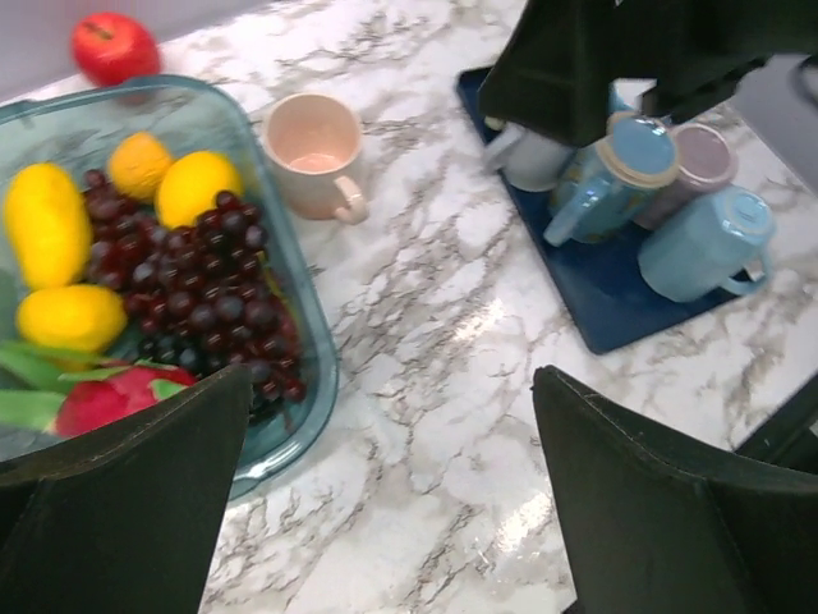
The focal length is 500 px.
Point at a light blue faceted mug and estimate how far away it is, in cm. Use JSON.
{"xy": [611, 179], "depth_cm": 44.5}
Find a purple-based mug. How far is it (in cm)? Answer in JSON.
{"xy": [708, 160], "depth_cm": 49.3}
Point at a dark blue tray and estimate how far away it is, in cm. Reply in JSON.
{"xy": [615, 307], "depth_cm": 52.1}
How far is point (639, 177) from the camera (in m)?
0.44
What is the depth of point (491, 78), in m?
0.24
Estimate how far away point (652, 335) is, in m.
0.52
